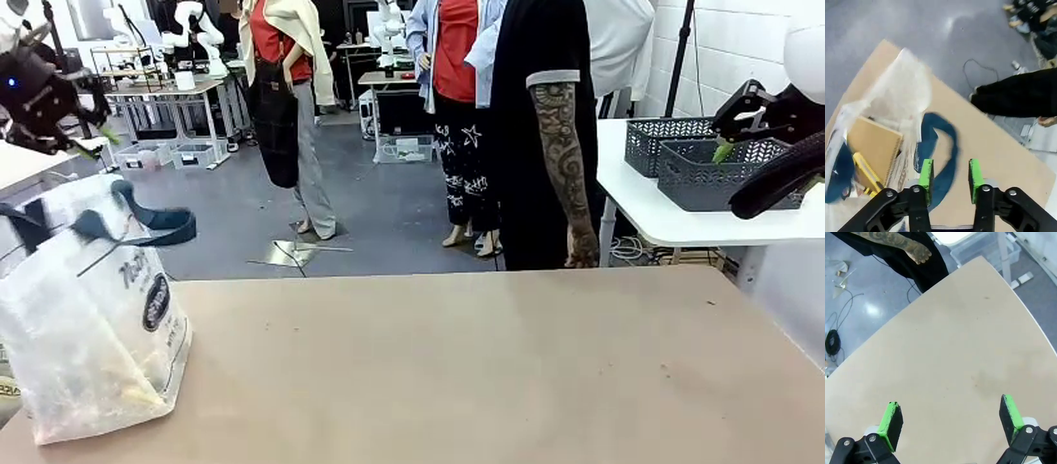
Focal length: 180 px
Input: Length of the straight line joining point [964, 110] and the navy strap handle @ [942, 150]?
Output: 0.155 metres
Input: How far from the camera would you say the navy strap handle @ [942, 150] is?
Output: 0.553 metres
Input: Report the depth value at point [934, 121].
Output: 0.543 metres
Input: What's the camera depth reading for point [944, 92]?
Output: 0.568 metres
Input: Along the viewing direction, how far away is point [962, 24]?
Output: 1.699 metres
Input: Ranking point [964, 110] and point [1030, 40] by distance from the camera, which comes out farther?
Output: Point [1030, 40]
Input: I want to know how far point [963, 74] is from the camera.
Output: 1.655 metres
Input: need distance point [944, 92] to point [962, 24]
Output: 1.462 metres
